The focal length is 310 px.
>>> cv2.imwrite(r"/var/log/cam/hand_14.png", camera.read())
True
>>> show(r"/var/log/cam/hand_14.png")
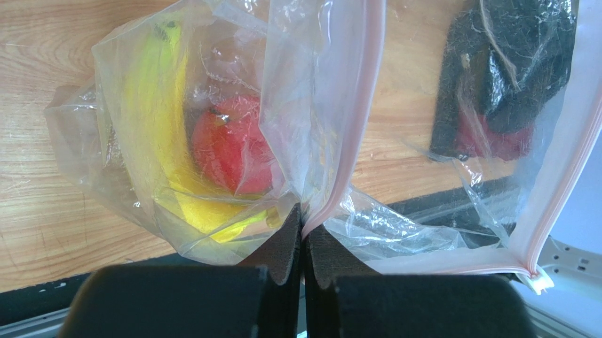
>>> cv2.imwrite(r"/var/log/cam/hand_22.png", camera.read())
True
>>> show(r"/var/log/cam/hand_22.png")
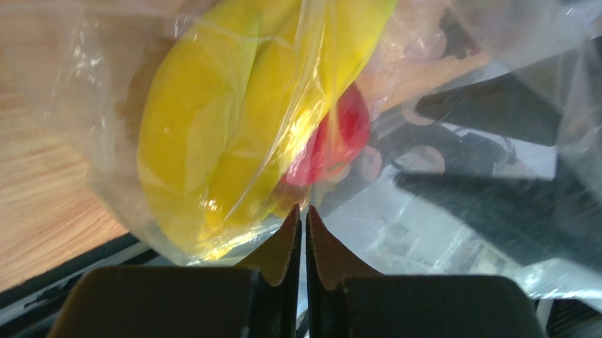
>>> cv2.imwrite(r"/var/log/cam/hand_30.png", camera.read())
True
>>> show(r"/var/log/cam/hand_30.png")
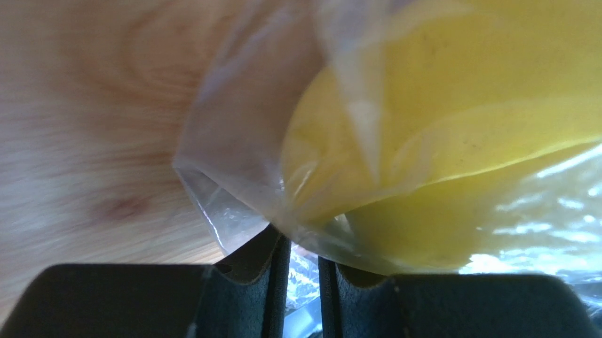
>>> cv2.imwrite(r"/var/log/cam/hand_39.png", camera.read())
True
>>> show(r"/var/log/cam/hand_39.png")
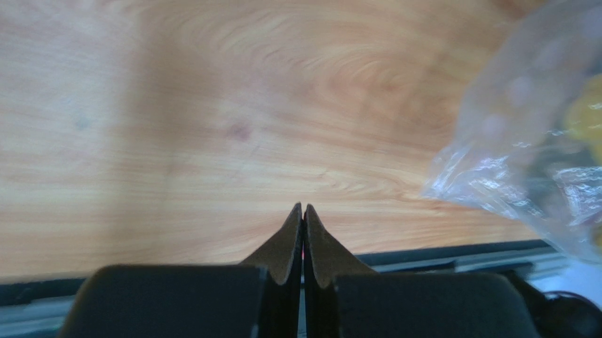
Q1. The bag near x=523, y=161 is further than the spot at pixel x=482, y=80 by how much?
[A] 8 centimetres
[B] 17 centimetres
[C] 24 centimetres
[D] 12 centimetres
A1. A

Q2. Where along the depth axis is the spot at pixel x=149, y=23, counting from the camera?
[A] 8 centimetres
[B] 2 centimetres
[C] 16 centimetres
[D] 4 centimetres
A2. C

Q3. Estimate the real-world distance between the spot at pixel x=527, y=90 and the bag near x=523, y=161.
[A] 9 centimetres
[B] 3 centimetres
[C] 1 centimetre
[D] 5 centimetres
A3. A

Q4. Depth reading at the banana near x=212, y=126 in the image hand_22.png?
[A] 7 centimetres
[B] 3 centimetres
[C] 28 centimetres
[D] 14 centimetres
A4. D

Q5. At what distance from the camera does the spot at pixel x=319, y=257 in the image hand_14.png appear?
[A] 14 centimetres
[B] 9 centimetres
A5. B

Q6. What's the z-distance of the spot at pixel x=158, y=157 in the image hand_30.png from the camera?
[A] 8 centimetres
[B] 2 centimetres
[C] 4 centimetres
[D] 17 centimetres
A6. A

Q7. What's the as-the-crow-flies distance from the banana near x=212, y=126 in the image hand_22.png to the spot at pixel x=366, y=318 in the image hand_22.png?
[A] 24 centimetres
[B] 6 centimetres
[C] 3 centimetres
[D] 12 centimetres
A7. D

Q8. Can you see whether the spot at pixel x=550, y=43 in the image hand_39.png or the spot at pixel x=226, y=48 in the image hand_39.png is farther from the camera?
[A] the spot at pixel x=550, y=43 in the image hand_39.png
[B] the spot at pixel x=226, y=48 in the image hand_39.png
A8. A

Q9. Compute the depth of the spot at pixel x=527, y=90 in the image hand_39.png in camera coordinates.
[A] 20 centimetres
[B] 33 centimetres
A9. B

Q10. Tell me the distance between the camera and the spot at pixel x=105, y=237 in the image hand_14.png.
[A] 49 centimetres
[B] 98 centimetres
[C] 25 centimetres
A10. C

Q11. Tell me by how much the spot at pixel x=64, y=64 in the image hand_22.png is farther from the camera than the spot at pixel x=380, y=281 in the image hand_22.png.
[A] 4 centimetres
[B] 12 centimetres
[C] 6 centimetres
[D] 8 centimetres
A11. D

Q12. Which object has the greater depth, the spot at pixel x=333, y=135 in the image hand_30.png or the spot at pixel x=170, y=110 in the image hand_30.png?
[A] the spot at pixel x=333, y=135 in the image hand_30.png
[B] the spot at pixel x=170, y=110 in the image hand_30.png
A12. A

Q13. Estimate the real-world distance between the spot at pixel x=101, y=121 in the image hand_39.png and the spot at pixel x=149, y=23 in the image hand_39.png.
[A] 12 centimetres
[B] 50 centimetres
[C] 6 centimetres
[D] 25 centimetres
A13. C

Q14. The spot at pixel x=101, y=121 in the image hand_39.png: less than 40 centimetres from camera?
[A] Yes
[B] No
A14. A

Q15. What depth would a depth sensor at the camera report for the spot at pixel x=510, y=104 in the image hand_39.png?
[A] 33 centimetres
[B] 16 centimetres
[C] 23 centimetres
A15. A

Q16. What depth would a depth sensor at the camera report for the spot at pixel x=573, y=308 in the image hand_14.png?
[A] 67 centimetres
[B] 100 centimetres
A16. A

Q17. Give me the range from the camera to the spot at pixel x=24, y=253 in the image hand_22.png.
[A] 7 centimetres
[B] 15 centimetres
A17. B

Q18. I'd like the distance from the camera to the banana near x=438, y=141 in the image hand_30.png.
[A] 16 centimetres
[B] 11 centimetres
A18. B

